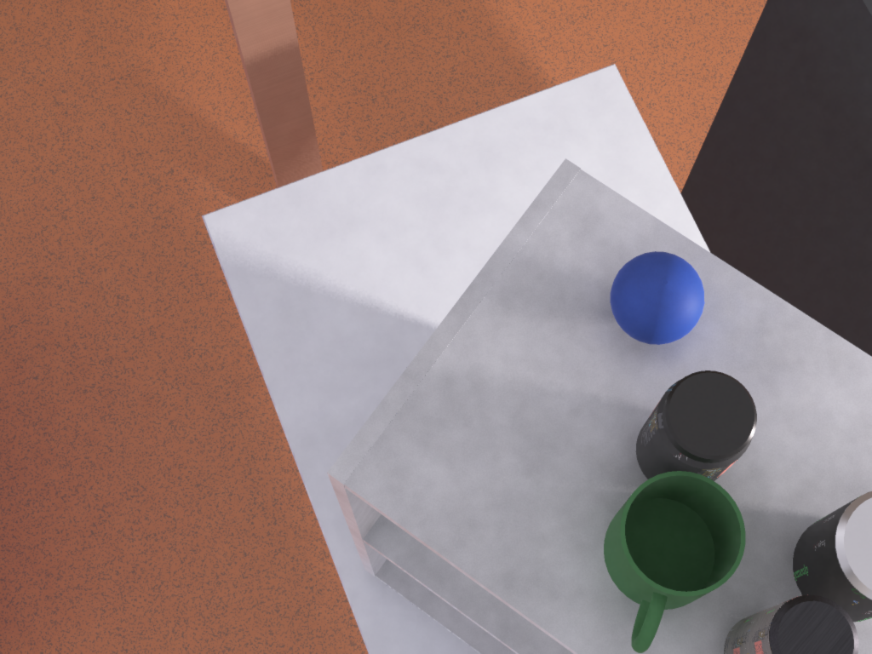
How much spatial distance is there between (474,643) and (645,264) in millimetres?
634

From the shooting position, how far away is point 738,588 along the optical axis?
2.962 feet

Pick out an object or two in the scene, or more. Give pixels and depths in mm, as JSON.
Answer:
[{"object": "jar", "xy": [697, 427], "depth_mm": 819}, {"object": "ball", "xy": [657, 298], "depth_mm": 900}]

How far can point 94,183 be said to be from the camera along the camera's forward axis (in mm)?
2507

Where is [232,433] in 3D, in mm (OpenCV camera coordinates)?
(-371, 195, 2354)

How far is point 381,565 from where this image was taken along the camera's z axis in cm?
141.5

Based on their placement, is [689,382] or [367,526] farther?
[367,526]

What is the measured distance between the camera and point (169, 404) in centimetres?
237.1

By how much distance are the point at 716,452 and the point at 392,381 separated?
732 millimetres

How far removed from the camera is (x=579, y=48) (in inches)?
102.37

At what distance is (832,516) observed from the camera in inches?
33.14

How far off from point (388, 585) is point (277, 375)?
0.918 ft

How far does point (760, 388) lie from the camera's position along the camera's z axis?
3.108 feet

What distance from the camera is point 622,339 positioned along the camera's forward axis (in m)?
0.959

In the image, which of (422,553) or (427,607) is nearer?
(422,553)

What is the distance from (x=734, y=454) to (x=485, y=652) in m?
0.658

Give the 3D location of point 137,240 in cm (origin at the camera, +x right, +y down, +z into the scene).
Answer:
(-57.2, -16.6, 247.0)

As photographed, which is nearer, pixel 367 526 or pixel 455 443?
pixel 455 443
